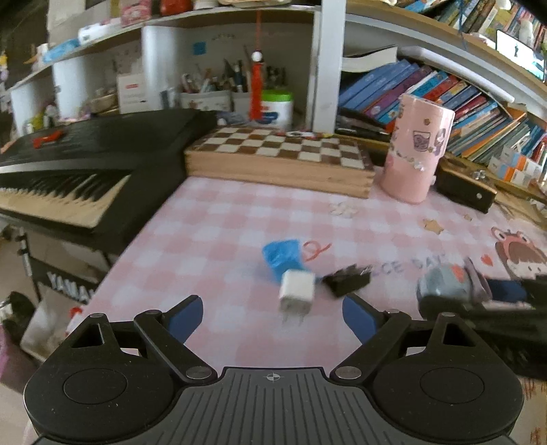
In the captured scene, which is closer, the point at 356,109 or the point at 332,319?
the point at 332,319

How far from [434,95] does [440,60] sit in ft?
0.302

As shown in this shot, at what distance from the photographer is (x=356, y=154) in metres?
0.377

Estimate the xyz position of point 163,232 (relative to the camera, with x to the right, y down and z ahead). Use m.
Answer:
(-0.131, -0.003, 0.282)

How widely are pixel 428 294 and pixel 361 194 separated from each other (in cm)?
23.1

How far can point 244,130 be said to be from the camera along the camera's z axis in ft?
1.423

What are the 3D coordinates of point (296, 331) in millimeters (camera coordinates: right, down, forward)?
(17, 78, 198)

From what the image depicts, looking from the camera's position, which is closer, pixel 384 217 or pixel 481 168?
pixel 384 217

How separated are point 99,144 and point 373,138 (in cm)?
55.8

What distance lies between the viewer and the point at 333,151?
37.5cm

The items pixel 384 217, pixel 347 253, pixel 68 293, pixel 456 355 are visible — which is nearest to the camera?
pixel 456 355

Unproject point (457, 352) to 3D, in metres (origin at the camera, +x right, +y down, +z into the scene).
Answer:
(0.056, 0.036, 0.058)

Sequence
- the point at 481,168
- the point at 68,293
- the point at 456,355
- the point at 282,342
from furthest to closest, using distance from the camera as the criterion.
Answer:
the point at 68,293
the point at 481,168
the point at 282,342
the point at 456,355

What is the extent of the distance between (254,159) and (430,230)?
0.270 m

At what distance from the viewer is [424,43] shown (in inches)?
15.75

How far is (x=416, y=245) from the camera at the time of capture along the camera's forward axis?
0.285m

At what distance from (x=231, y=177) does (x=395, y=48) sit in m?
0.400

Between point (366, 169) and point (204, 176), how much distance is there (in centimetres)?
24.4

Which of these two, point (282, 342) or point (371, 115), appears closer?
point (282, 342)

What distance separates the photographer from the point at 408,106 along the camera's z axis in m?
0.292

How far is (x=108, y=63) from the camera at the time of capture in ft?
2.051

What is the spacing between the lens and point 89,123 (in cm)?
49.8

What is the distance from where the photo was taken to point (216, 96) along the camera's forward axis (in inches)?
22.21
